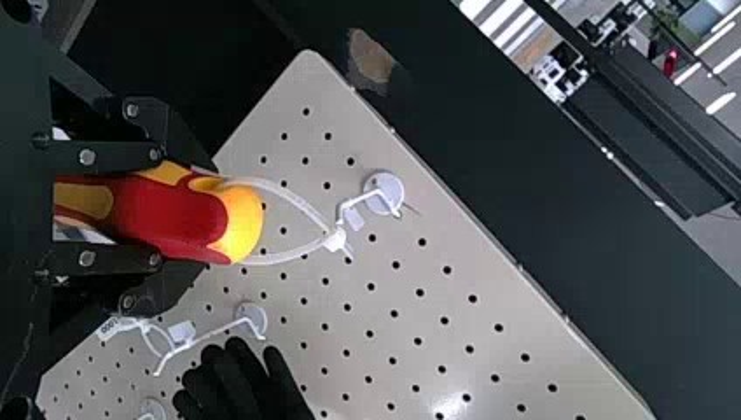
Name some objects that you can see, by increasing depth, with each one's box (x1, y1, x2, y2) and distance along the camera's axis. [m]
1. white pegboard hook: [336, 172, 405, 231]; 0.299 m
2. white perforated pegboard: [38, 52, 654, 420]; 0.303 m
3. white pegboard hook: [154, 303, 267, 376]; 0.349 m

